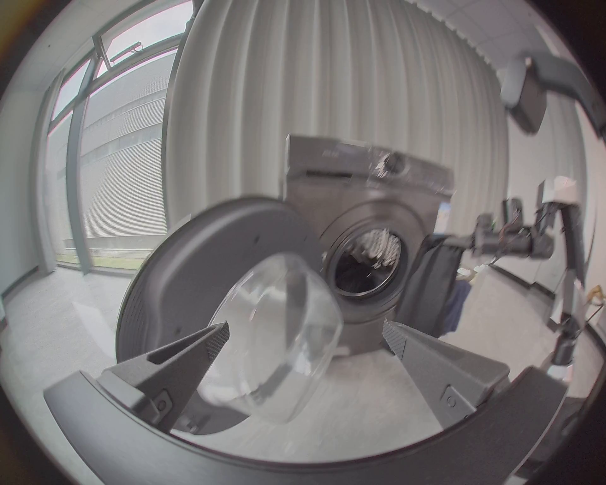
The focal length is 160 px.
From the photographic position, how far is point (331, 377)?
1.845 ft

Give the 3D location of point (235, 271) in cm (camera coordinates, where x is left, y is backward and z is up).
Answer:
(7.6, -17.5, -3.3)

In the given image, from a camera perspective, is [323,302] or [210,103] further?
[210,103]

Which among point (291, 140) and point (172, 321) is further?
point (291, 140)

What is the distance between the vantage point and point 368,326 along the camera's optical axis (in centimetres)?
59.0

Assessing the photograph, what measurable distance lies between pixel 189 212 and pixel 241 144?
0.493 m

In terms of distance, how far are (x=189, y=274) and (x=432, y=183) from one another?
0.630 m

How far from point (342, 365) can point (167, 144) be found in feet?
4.838

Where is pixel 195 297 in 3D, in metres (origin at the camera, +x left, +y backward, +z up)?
(0.100, -0.131, -0.051)

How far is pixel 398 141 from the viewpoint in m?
0.868

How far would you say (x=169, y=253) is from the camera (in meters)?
0.116

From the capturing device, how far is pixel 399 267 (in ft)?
1.901

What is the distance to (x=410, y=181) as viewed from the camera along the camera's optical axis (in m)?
0.411

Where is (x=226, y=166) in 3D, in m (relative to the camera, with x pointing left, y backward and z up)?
(0.417, -0.791, 0.411)

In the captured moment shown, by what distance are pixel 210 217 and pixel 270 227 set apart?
8.1 cm

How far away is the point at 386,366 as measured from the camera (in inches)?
23.09

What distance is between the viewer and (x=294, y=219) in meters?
0.260

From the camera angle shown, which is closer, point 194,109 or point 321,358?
point 321,358

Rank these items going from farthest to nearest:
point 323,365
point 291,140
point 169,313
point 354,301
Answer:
point 354,301 > point 291,140 > point 323,365 > point 169,313

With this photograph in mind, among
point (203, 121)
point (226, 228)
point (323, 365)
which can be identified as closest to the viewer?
point (226, 228)

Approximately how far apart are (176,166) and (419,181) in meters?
1.151

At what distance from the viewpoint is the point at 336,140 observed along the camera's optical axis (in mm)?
370

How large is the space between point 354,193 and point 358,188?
0.017 meters
